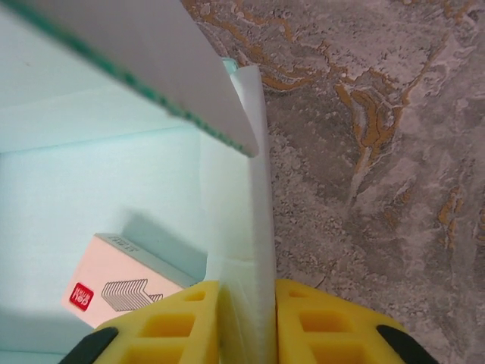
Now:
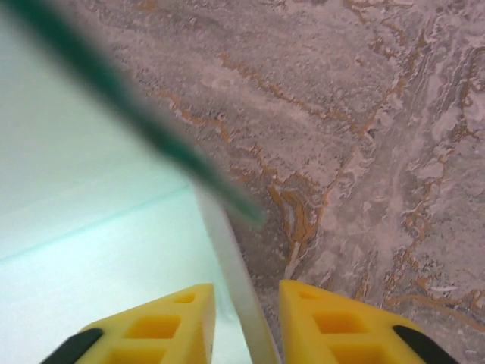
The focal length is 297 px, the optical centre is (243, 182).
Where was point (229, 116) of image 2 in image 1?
[294, 13]
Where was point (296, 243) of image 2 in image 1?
[367, 148]
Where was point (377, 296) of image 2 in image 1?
[471, 214]
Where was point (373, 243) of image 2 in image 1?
[469, 150]
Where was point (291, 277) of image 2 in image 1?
[358, 188]
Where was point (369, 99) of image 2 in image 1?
out of view
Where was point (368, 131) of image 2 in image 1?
[469, 14]
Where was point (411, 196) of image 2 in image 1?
out of view
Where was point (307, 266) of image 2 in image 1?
[379, 175]
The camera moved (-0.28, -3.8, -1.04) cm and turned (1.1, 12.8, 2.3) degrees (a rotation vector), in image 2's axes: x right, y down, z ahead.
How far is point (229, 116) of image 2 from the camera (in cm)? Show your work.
In image 1: (294, 13)
Lens distortion: small
Without the rotation = (294, 13) rotated by (-1.1, -12.8, -2.3) degrees = (220, 22)
Shift in y = 22 - 116 = -94 px
Pixels from centre = 22 - 182 = -160 px
Depth = (focal length * move down - pixels from centre * move ahead) / shift = (297 * (-3.8) - (-160) * (-1.04)) / (-94) = (-1128.6 - 166.4) / (-94) = -1295 / (-94) = 13.8 cm
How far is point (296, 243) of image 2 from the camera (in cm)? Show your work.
In image 1: (367, 148)
Lens distortion: small
Without the rotation = (367, 148) rotated by (-1.1, -12.8, -2.3) degrees = (293, 152)
Shift in y = 152 - 243 = -91 px
Pixels from centre = 152 - 182 = -30 px
Depth = (focal length * move down - pixels from centre * move ahead) / shift = (297 * (-3.8) - (-30) * (-1.04)) / (-91) = (-1128.6 - 31.2) / (-91) = -1159.8 / (-91) = 12.7 cm
